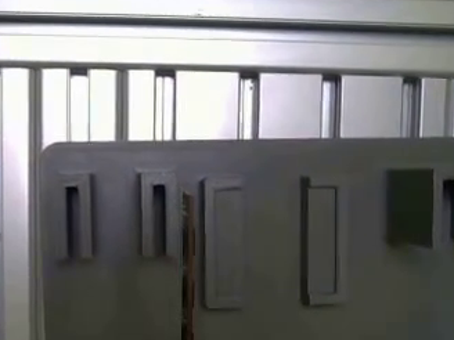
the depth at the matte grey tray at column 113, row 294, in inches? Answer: About 9.4 inches.
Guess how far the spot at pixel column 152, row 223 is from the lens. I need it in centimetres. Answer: 23.5 centimetres, roughly.
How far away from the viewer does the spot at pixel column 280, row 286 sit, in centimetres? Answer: Close to 25.5 centimetres.
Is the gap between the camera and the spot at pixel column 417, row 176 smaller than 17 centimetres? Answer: No.
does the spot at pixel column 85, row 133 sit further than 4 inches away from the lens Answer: Yes.
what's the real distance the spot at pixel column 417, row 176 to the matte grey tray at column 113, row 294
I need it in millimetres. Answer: Just about 140 millimetres.
